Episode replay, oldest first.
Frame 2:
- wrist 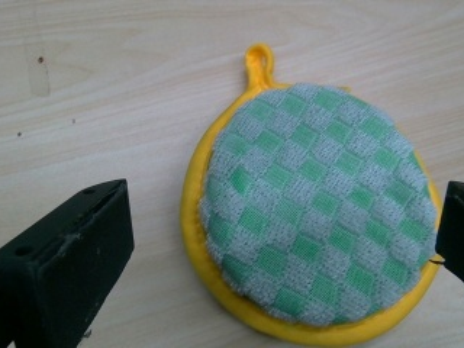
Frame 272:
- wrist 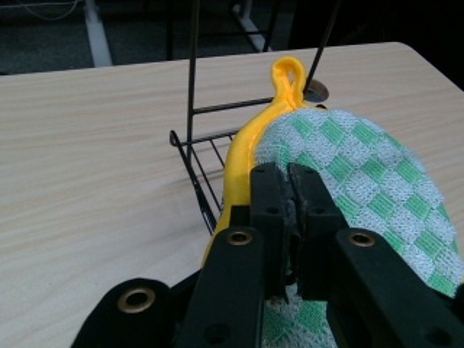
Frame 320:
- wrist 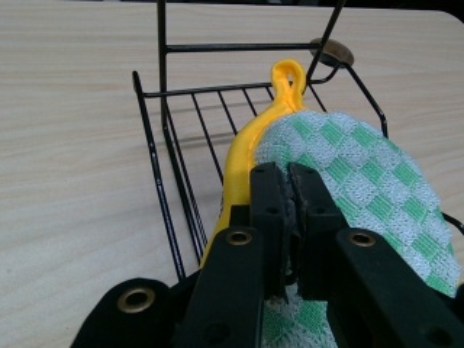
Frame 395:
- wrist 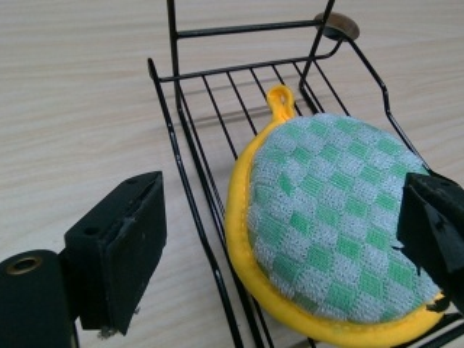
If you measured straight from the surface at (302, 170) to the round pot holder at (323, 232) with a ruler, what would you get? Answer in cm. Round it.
3 centimeters
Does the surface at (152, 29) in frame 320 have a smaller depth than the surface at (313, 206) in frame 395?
no
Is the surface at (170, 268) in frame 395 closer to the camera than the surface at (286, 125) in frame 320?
no
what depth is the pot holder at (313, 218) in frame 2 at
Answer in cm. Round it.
13 centimeters
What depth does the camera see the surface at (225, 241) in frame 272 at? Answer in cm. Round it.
7 centimeters
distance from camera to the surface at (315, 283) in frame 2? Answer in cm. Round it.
12 centimeters
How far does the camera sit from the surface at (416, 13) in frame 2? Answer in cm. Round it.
20 centimeters
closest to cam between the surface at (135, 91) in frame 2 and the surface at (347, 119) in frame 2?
the surface at (347, 119) in frame 2
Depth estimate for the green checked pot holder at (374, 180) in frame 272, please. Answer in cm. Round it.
14 centimeters
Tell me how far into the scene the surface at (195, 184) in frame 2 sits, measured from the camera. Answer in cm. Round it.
14 centimeters
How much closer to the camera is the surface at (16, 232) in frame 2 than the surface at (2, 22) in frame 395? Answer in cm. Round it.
12 centimeters
